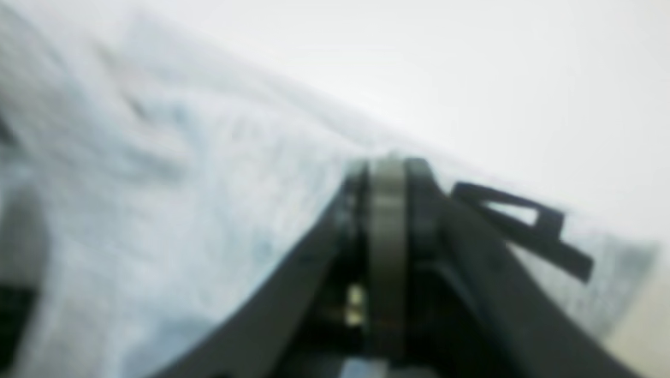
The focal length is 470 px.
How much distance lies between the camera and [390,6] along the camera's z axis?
0.596ft

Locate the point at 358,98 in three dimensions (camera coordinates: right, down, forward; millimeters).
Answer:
(9, -34, 179)

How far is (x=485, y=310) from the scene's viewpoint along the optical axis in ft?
0.225

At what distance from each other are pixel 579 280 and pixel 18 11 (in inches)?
11.32

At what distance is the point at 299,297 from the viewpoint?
0.077 meters

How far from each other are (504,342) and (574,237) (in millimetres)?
95

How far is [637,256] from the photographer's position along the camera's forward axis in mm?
132

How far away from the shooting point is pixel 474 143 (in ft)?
0.522

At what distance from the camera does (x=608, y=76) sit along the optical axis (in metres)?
0.146

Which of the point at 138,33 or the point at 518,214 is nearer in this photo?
the point at 518,214

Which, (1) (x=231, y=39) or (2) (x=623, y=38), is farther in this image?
(1) (x=231, y=39)

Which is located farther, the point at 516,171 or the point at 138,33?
the point at 138,33

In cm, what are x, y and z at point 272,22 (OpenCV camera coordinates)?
(-2.4, -6.7, 20.1)

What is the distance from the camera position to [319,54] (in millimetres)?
190

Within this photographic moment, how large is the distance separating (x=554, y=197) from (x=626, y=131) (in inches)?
1.21

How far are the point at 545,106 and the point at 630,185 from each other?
0.037 meters

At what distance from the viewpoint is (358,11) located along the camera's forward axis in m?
0.187

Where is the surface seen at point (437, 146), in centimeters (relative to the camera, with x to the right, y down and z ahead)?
(3.7, -1.5, 16.4)

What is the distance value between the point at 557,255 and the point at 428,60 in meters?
0.083

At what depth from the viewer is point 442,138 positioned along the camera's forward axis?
6.44 inches

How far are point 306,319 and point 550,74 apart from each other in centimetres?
12.6
